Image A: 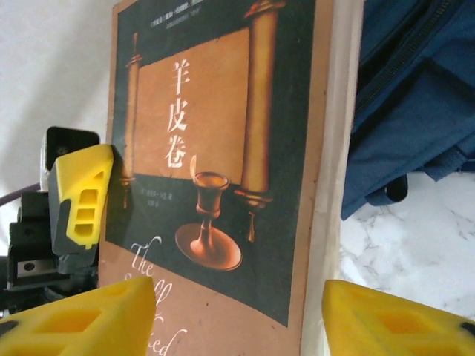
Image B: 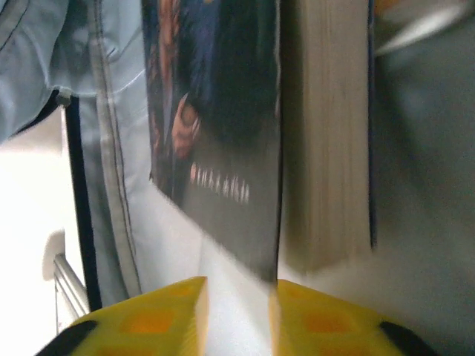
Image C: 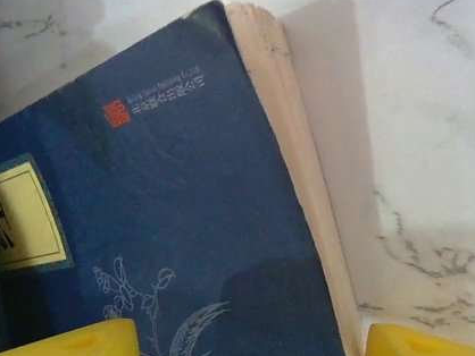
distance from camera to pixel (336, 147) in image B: 69 mm
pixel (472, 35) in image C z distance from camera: 82 mm
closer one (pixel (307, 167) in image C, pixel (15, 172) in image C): Pixel (307, 167) in image C
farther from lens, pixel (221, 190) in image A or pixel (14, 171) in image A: Pixel (14, 171) in image A
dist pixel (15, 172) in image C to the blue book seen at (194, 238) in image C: 64 mm
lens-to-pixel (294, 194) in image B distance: 73 mm
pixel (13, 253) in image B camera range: 513 mm
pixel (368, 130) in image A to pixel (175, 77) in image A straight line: 156 mm
